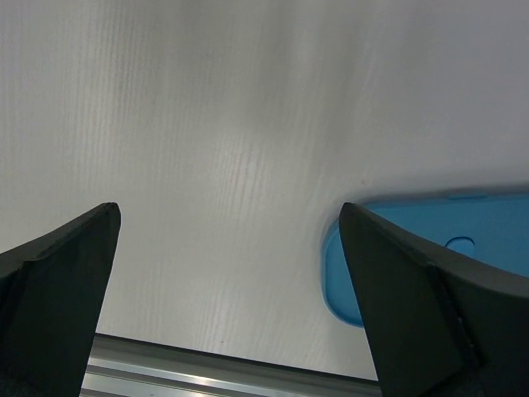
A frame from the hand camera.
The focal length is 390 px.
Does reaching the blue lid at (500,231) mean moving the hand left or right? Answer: right
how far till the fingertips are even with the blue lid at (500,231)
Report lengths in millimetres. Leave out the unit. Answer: 49
